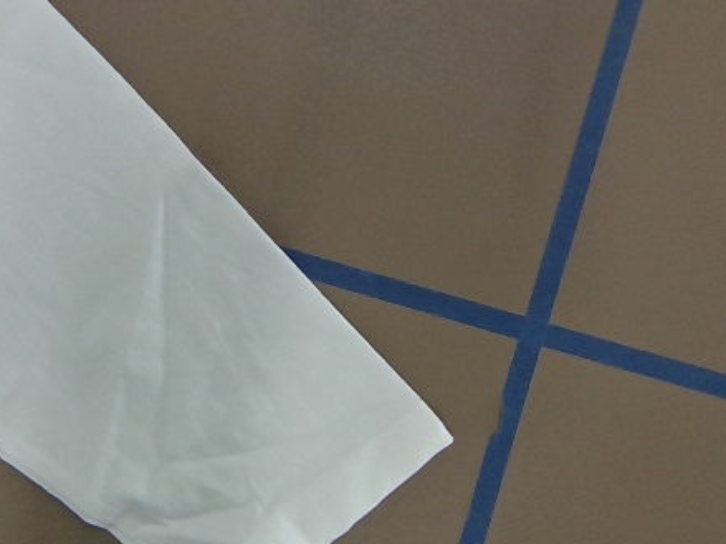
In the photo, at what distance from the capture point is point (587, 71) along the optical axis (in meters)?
0.326

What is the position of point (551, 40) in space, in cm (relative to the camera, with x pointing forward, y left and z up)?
(32.5, -7.8, 9.6)

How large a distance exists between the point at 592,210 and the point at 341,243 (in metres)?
0.105

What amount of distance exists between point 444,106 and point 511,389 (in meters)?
0.121

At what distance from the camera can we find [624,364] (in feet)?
1.075

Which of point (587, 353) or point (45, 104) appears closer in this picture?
point (45, 104)

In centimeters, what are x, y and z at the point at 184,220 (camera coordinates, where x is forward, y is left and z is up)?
(31.2, 7.4, 2.1)

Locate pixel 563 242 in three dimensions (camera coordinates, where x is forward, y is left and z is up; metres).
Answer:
(0.326, -0.082, 0.012)

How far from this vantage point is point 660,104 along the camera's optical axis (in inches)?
12.94

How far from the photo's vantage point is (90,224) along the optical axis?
12.13 inches

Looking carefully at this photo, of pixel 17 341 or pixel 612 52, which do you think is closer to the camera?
pixel 17 341

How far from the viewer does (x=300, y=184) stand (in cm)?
31.6

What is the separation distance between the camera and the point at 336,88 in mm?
317

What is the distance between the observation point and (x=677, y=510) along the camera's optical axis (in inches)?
13.02

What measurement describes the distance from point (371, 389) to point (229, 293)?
7.1cm

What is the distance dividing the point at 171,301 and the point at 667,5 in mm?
239

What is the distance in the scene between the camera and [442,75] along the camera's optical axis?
321 mm

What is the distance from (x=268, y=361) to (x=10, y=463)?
4.55 inches

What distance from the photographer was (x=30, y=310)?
306mm

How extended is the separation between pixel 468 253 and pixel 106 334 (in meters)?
0.154

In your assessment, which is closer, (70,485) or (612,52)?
(70,485)
